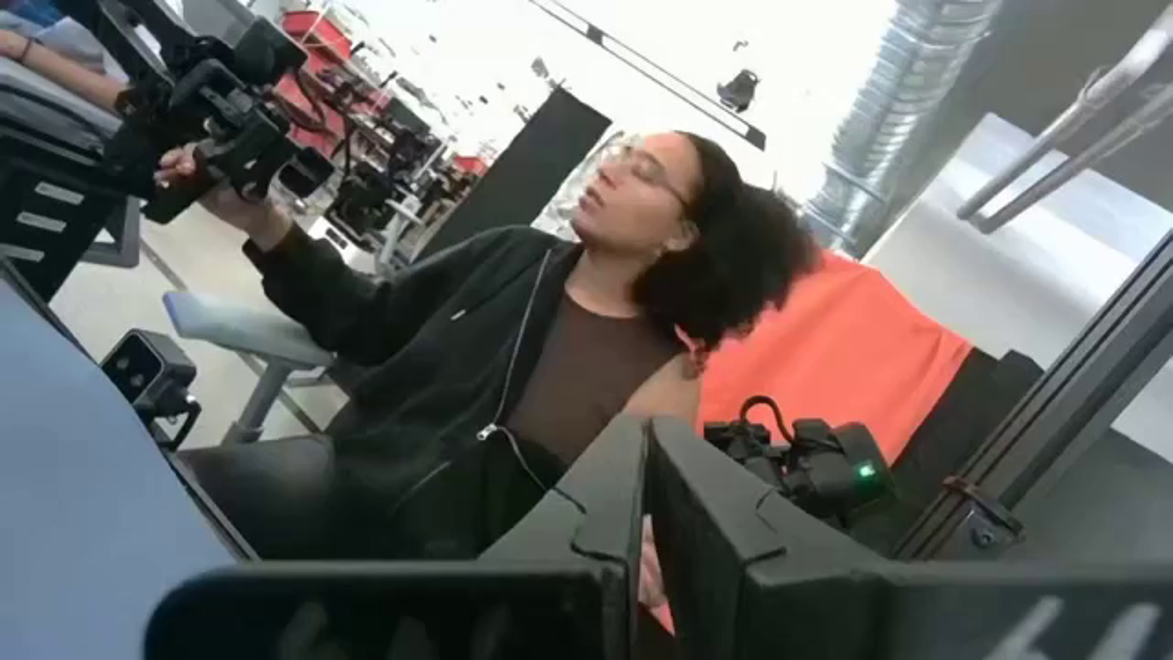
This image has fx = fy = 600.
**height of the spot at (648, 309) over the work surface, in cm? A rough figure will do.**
Its height is 29 cm.

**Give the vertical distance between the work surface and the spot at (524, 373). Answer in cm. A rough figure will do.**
It's 16 cm up.

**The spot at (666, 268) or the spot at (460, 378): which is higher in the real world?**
The spot at (666, 268) is higher.

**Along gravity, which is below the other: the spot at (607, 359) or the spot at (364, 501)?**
It's the spot at (364, 501).

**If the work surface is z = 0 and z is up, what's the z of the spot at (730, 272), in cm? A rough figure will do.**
Its height is 38 cm.

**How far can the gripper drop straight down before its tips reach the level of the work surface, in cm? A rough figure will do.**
The tips are 25 cm up.

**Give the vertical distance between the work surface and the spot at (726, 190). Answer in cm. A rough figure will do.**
It's 44 cm up.

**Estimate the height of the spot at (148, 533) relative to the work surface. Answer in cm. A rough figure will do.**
Its height is 0 cm.

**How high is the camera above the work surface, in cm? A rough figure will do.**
It's 26 cm up.

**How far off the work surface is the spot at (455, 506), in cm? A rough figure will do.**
Its height is 5 cm.

